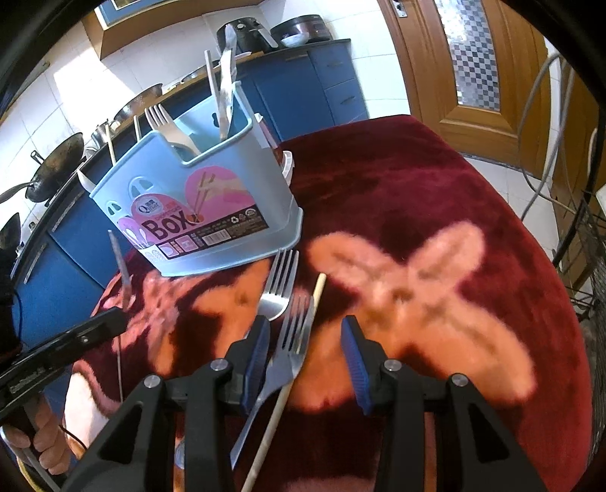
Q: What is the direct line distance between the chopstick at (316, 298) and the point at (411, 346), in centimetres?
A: 6.6
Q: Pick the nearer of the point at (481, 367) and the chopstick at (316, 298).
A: point at (481, 367)
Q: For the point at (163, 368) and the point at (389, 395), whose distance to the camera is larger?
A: point at (163, 368)
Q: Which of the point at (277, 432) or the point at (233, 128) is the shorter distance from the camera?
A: point at (277, 432)
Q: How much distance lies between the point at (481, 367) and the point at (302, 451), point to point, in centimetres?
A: 9.9
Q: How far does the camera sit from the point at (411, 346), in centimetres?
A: 10.7
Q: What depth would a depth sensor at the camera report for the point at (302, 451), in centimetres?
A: 8.8
